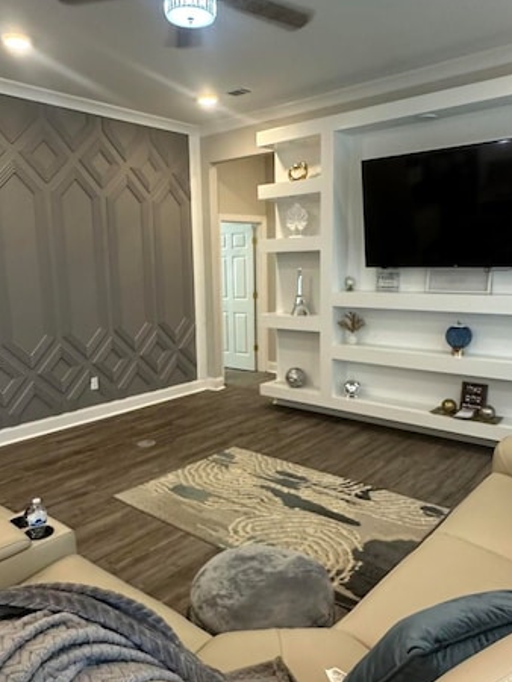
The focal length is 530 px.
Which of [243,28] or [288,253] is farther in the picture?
[288,253]

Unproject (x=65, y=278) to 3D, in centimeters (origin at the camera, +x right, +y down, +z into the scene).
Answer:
(-166, -54, 460)

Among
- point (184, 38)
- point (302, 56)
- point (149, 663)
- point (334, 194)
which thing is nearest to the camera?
point (149, 663)

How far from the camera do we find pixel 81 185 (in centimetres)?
464

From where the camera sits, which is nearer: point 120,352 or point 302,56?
point 302,56

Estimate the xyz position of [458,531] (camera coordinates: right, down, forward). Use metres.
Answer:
(0.73, 0.69, 1.94)

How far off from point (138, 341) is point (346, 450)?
7.67 ft

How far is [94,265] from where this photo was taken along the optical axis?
15.8ft

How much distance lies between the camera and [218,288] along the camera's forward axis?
19.6 ft

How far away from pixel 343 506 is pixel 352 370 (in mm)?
1988

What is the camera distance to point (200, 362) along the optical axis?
5913mm

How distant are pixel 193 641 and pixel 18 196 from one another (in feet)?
12.6

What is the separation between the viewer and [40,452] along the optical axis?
404cm

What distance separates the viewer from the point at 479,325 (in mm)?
4243

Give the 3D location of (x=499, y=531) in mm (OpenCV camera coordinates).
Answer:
(865, 684, 1923)

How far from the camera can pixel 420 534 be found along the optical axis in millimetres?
2772

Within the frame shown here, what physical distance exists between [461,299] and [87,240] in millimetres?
3163

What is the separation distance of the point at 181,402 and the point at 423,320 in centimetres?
248

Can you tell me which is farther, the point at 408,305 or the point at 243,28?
the point at 408,305

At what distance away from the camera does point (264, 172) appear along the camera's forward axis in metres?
6.74

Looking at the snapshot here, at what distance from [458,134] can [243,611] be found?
3819mm

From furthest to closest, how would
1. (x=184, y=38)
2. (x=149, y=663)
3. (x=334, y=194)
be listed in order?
(x=334, y=194), (x=184, y=38), (x=149, y=663)

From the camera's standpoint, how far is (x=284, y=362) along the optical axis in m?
5.40
